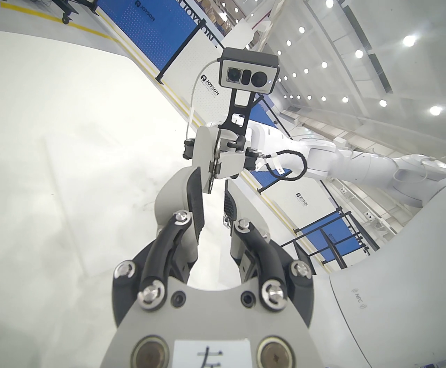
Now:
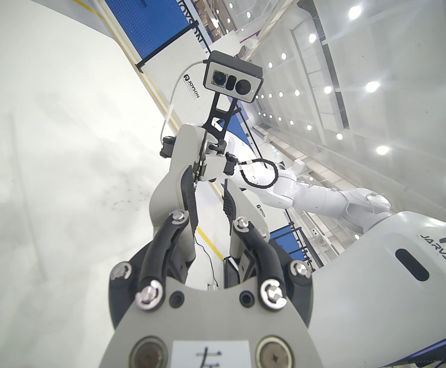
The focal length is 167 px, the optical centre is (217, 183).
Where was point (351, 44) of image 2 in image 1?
[374, 0]
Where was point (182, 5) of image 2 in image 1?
[187, 9]
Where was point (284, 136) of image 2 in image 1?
[317, 115]
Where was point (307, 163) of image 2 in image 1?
[349, 139]
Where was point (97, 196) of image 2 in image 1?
[128, 201]
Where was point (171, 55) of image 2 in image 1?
[186, 60]
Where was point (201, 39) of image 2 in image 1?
[212, 37]
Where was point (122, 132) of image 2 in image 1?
[145, 141]
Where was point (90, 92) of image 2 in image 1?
[111, 110]
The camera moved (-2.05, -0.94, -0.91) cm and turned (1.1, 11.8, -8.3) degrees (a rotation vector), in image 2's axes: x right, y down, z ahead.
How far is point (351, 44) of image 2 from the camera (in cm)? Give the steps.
Match in image 1: (374, 0)
Lens distortion: too large to triangulate
Depth by eye ~ 317.8 cm
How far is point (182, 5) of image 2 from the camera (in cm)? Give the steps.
Match in image 1: (187, 9)
Lens distortion: too large to triangulate
Depth by eye ~ 217.0 cm
